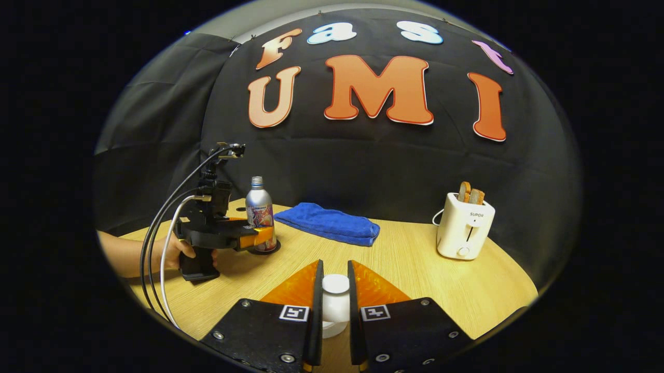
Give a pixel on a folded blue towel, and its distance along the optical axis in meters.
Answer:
[328,224], 0.504 meters

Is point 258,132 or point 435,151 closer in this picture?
point 435,151

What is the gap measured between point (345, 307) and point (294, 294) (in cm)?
3.7

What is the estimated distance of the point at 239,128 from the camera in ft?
2.219

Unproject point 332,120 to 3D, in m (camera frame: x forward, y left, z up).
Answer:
(0.530, 0.001, 0.277)

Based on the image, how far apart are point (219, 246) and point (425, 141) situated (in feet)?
1.963

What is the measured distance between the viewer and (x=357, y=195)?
1.974 ft

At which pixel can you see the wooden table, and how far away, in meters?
[415, 275], 0.277 meters

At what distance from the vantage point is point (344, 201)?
629 mm

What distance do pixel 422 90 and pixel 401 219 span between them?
529mm

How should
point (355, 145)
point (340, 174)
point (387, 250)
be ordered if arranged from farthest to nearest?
point (340, 174)
point (355, 145)
point (387, 250)

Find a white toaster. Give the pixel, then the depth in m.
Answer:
(464,227), 0.273 m

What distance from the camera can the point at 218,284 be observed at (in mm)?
209

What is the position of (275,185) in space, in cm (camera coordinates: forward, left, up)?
(71.2, 25.8, 2.9)

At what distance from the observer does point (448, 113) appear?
0.370m

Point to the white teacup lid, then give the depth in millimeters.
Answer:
[335, 305], 89 millimeters

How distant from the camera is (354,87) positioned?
0.455m

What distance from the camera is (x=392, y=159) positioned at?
510mm

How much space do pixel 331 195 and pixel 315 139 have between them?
0.246 meters

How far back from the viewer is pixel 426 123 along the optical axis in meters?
0.419

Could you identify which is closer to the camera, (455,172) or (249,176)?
(455,172)
